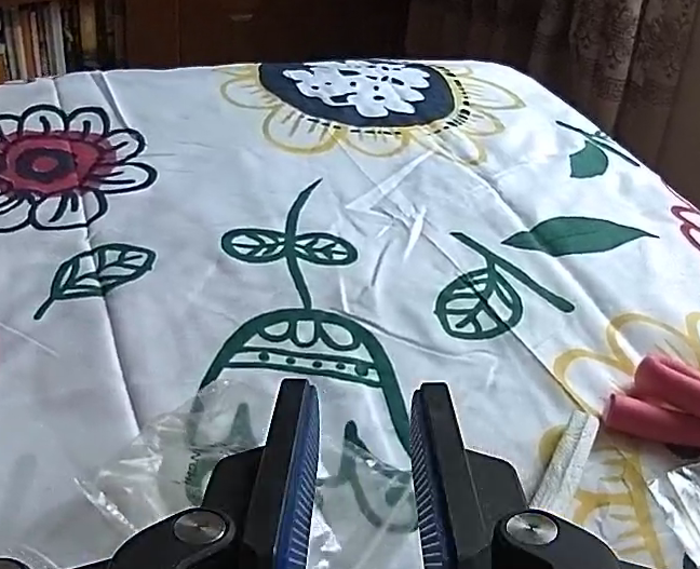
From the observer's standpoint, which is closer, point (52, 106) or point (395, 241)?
point (395, 241)

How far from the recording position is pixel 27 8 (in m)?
1.324

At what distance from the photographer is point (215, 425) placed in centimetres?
25.8

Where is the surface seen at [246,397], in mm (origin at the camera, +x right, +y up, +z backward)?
(-43, -47, -272)

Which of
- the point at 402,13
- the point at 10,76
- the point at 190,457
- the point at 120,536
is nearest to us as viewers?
the point at 120,536

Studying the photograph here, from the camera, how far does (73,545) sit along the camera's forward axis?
0.208 m

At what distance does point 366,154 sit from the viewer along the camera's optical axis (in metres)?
0.437

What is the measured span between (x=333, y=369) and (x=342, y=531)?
80mm

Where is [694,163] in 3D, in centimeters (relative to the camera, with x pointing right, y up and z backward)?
(73.7, 24.7, -127.0)

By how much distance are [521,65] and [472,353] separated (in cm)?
139.9

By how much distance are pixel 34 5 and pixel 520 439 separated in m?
1.510

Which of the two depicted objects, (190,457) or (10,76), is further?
(10,76)

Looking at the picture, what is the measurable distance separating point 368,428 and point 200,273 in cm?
11.8

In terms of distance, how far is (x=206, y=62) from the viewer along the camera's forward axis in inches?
67.58

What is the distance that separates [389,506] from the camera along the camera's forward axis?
0.781ft

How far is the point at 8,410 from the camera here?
246mm

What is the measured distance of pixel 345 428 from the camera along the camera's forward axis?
0.869 feet
